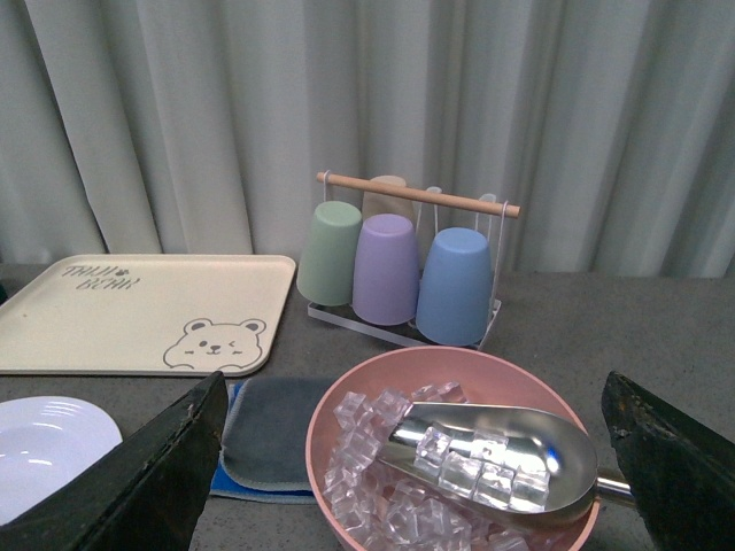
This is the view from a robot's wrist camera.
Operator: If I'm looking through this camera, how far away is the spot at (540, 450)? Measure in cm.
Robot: 31.0 cm.
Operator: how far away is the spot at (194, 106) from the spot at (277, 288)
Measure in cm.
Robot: 27.0 cm.
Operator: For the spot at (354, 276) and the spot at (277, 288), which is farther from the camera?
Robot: The spot at (277, 288).
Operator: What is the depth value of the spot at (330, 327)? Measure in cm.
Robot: 59.5 cm.
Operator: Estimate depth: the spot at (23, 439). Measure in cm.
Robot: 42.5 cm.
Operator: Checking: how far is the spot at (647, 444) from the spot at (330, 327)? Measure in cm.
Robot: 52.1 cm.
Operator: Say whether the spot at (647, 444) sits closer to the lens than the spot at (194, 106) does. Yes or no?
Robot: Yes.
